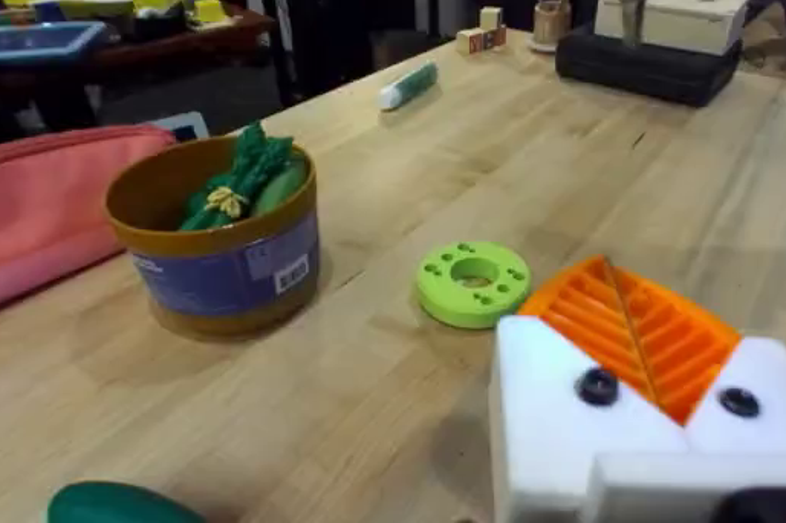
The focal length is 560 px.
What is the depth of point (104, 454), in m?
0.32
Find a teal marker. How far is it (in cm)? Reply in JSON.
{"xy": [407, 84], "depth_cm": 75.6}
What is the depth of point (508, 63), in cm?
90.5
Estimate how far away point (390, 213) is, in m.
0.54
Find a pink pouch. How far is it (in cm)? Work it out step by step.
Position in the image: (48, 202)
Opposite edges: (75, 131), (92, 263)
Apparent size = √((92 − 75)² + (263 − 131)²) = 133 px
Real size ≈ 11.1 cm
Distance from the camera = focal length × real size / apparent size = 560 × 11.1 / 133 = 46.7 cm
